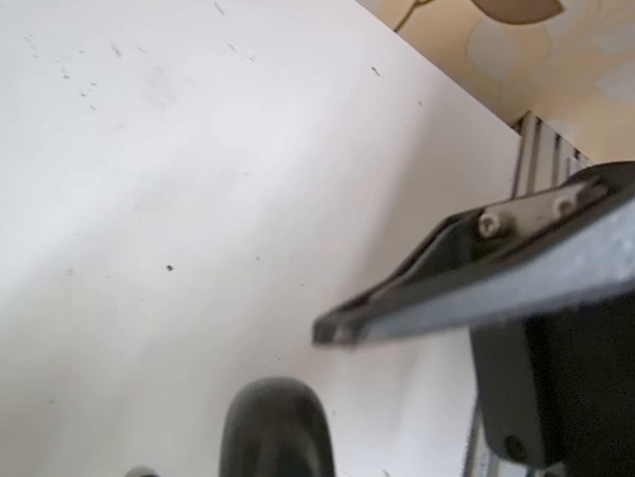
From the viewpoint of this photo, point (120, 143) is 0.31 m away.
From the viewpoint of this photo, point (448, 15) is 0.60 m away.
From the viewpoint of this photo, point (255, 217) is 0.33 m away.
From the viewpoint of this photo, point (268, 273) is 0.31 m away.
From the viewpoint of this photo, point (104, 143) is 0.30 m away.
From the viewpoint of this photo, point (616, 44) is 0.57 m away.
